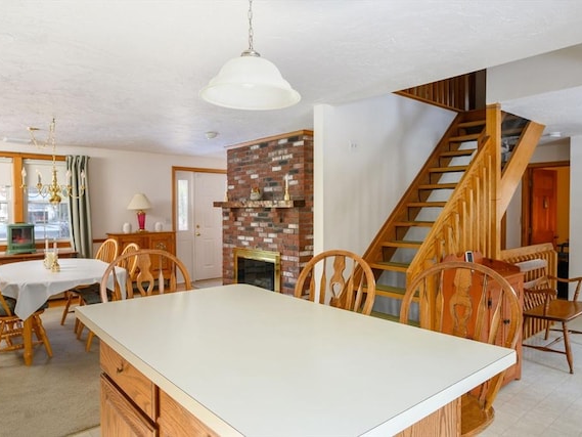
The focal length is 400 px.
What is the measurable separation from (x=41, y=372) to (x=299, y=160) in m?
3.25

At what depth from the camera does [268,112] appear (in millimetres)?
3820

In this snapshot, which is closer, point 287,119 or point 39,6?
point 39,6

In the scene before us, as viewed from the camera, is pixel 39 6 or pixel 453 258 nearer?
pixel 39 6

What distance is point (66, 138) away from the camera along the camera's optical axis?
5.27m

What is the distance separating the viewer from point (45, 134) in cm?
495

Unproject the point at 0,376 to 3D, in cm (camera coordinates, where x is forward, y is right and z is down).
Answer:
(323, -236, 128)

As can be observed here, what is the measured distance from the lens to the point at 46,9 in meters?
1.85

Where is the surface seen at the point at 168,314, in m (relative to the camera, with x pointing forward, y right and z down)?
(1.68, -0.51, 0.40)

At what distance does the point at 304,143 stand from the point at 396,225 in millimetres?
1404

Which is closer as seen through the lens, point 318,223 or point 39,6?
point 39,6

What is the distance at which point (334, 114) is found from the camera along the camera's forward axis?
12.6 ft

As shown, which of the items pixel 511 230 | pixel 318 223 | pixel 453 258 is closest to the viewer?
pixel 453 258

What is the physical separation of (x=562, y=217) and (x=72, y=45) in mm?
8410

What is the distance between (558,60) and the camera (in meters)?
3.37

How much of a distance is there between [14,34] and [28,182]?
4.19 metres

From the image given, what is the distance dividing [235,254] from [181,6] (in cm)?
402

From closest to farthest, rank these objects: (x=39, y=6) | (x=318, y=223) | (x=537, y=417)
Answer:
(x=39, y=6), (x=537, y=417), (x=318, y=223)

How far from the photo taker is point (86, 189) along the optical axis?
5889 mm

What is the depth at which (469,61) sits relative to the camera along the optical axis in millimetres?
2593

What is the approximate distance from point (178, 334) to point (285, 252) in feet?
11.0

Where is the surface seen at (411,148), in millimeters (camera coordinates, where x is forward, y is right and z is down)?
(4959, 1469, -848)

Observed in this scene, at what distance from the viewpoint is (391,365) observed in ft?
3.75
